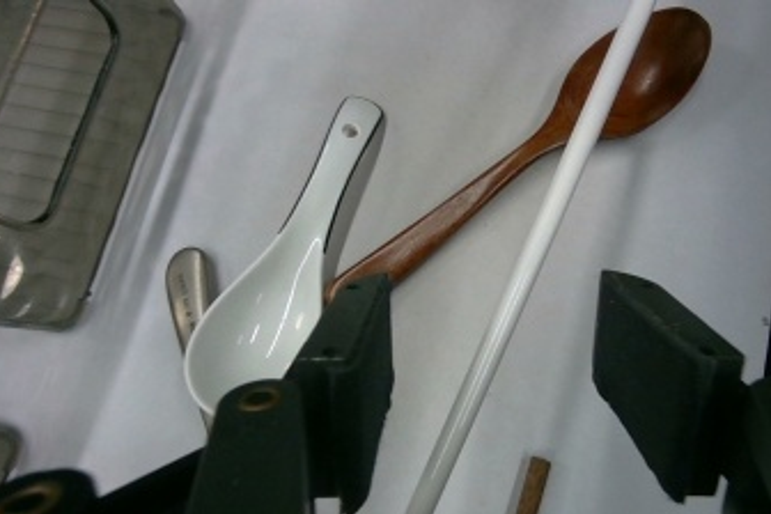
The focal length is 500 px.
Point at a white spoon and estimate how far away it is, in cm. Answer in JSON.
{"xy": [260, 320], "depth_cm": 18.1}
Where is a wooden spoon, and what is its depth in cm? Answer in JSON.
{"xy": [675, 42], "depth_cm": 18.7}
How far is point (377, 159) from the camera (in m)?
0.21
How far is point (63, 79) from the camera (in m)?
0.17
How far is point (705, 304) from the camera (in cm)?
18.7
